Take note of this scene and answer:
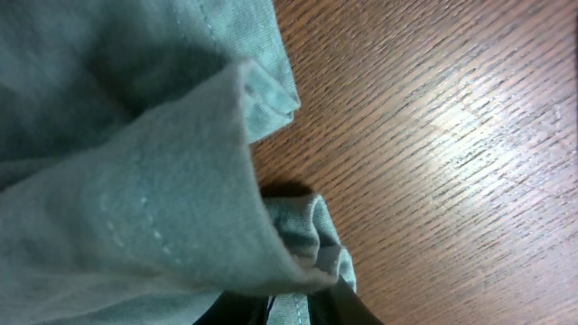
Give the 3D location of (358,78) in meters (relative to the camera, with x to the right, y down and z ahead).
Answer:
(0.019, -0.021, 0.076)

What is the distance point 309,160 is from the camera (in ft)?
0.275

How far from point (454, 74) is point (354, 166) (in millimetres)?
36

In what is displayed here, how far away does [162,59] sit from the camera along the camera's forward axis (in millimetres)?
71

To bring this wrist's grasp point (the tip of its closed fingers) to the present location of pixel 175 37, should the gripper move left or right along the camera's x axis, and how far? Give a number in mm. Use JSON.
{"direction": "left", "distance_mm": 26}

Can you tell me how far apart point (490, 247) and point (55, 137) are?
138mm

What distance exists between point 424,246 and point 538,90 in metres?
0.056

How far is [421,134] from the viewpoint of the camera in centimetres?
8.2

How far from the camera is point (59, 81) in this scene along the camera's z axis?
72 millimetres

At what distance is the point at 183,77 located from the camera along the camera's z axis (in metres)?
0.073

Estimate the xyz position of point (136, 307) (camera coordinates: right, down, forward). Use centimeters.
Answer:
(-4.9, 4.8, 9.6)

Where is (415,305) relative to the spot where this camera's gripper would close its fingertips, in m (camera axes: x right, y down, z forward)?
(0.048, 0.018, 0.013)

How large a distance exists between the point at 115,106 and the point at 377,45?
2.70 inches

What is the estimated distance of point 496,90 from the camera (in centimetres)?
7.9

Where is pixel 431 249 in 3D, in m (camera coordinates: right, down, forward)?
(0.049, 0.030, 0.098)

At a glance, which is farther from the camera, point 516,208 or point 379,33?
point 516,208

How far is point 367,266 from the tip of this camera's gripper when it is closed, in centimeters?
2.8

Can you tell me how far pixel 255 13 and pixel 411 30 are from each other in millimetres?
38

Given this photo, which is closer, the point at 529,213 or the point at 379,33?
the point at 379,33

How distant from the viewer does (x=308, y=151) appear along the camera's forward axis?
83 millimetres

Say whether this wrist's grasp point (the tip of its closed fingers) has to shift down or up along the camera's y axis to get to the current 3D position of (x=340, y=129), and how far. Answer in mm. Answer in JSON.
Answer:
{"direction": "up", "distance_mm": 44}

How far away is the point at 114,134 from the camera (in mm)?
77

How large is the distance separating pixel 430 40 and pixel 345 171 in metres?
0.040

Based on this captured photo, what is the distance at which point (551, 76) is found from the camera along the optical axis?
7.8cm
